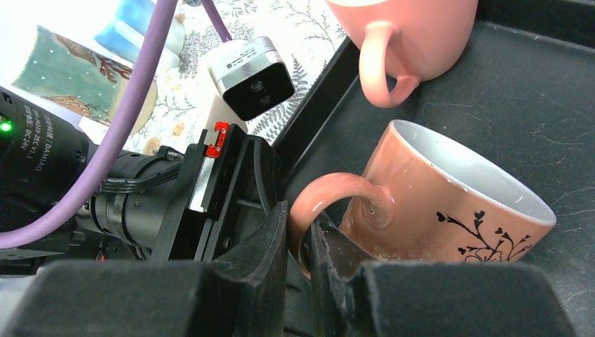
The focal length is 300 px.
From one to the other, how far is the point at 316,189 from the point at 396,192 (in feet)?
0.121

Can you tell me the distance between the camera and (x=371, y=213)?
0.134 metres

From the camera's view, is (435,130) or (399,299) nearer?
(399,299)

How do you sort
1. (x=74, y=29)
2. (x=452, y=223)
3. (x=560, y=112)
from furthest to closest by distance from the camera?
1. (x=74, y=29)
2. (x=560, y=112)
3. (x=452, y=223)

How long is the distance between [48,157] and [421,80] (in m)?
0.228

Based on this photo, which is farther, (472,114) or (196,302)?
(472,114)

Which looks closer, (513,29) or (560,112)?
(560,112)

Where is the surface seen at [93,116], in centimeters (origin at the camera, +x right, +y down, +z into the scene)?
(-26.8, -7.2, 38.9)

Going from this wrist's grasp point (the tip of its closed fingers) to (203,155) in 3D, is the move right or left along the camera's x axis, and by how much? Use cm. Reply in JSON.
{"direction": "left", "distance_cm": 5.0}

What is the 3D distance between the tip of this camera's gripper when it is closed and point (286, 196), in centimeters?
11.9

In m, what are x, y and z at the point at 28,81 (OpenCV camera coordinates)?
(-0.297, -0.099, 0.328)

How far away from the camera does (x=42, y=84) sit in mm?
334

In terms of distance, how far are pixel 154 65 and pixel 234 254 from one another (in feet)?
0.289

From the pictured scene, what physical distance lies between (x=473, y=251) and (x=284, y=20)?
297mm

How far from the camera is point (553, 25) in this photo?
18.5 cm

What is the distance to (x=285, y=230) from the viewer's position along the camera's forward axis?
0.376 feet

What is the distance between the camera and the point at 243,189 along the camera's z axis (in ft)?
0.546

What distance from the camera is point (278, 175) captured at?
0.200 metres

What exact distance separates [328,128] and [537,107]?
14.4cm

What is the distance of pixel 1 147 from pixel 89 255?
0.306 meters

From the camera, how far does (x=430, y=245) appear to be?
0.126m

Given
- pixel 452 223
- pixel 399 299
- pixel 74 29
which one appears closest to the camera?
pixel 399 299

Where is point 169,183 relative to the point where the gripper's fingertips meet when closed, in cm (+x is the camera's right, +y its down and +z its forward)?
(-7.2, -1.2, 1.8)

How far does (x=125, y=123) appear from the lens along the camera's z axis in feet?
0.410

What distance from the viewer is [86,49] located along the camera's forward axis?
0.370 meters

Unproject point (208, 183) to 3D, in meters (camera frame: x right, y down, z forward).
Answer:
(-0.047, 0.006, 0.153)

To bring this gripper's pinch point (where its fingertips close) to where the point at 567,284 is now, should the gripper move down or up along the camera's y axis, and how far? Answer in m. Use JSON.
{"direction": "down", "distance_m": 0.041}
